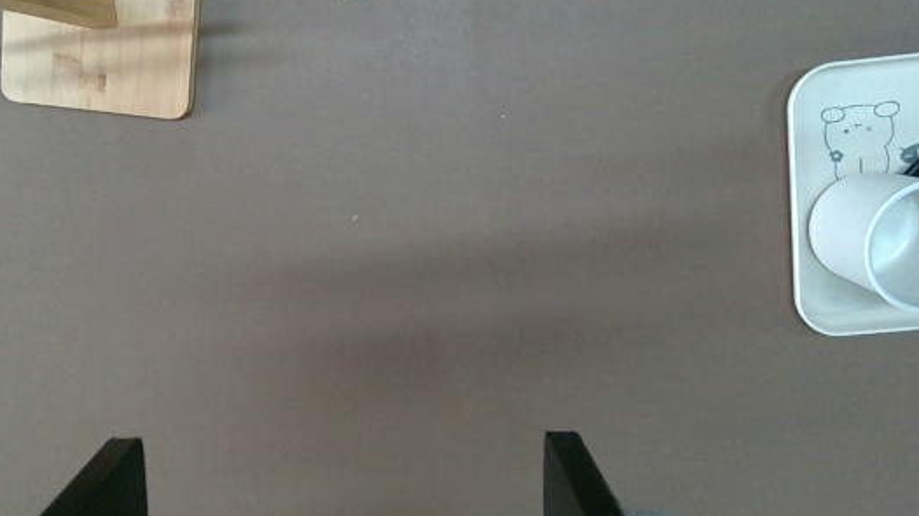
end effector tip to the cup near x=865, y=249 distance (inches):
17.6
